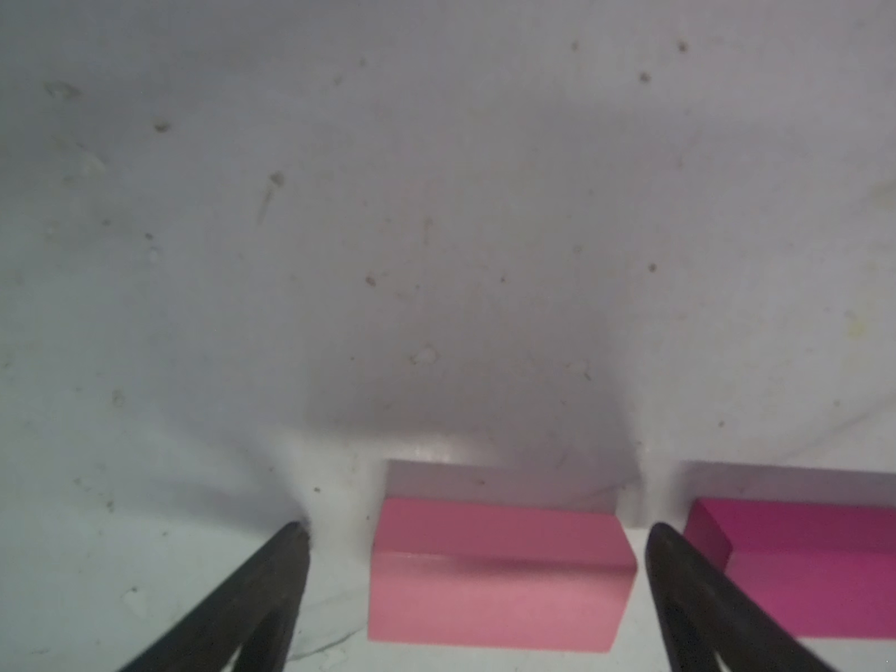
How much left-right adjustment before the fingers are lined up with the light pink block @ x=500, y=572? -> 0.4 centimeters right, more or less.
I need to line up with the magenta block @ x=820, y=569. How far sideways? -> That's 7.9 centimeters right.
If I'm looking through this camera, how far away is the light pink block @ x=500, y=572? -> Close to 8.3 centimeters.
